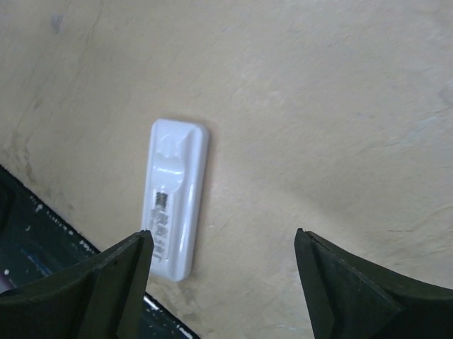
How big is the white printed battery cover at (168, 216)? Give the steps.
Physical span ~ 12.7 cm
Opposite edges: (161, 276), (181, 122)
Span in pixels = sqrt((181 - 161)**2 + (276 - 122)**2) = 155 px
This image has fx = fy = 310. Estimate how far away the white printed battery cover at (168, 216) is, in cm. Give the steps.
Distance = focal length * physical span / span in pixels = 310 * 12.7 / 155 = 25.4 cm
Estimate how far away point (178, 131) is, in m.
0.23
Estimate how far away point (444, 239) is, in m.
0.19
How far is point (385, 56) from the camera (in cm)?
19.3
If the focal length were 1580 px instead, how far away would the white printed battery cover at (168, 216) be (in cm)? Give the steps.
Distance = focal length * physical span / span in pixels = 1580 * 12.7 / 155 = 129.5 cm
